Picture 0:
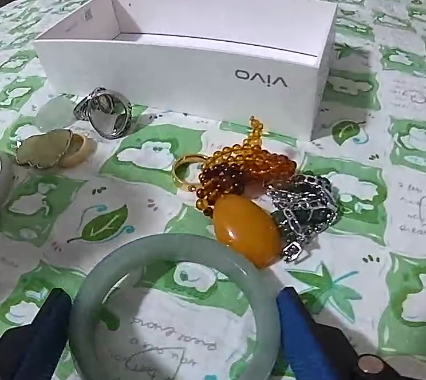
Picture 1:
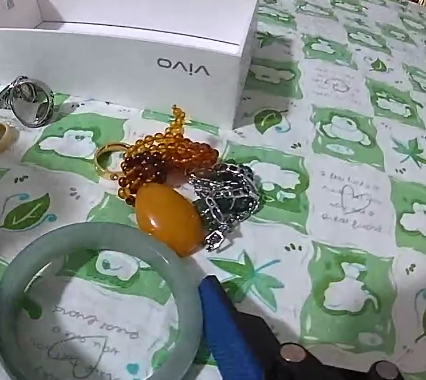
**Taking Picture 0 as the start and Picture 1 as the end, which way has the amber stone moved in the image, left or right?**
left

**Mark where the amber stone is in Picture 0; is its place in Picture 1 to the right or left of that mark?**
left

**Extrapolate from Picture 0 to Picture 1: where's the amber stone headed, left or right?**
left

